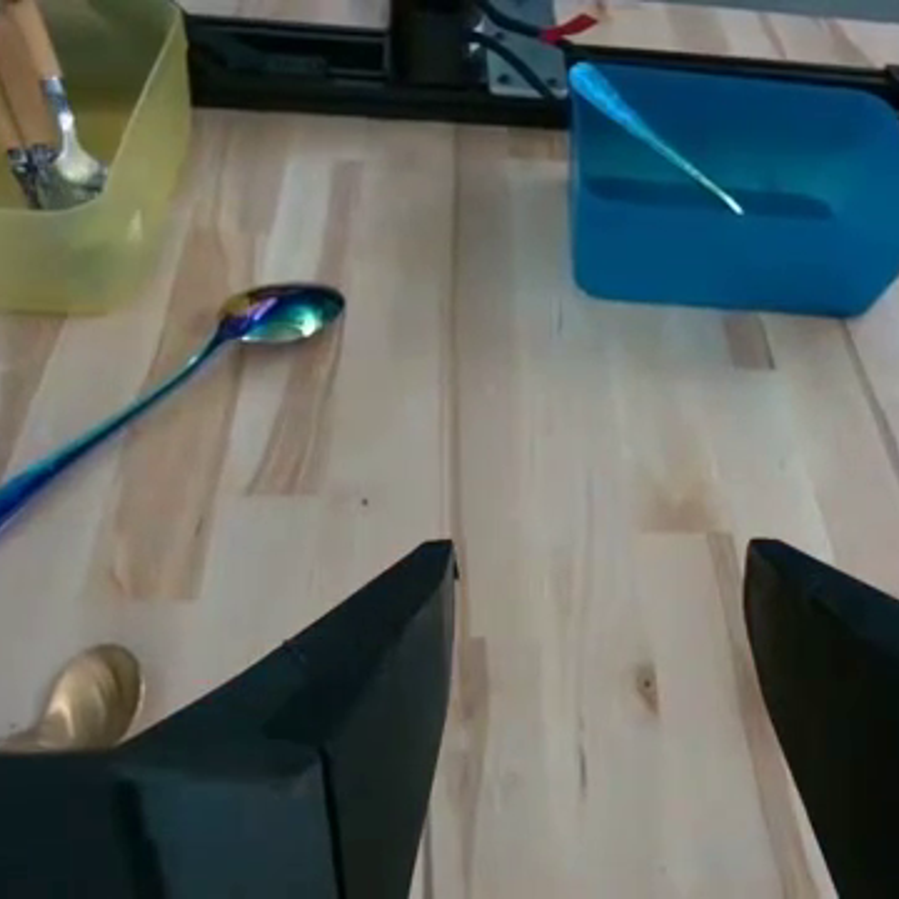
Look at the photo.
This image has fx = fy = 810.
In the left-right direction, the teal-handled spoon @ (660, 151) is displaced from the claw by 0.054 m right.
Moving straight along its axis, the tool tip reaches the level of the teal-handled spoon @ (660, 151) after 0.381 m.
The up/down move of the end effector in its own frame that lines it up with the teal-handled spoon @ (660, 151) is 0.048 m up.
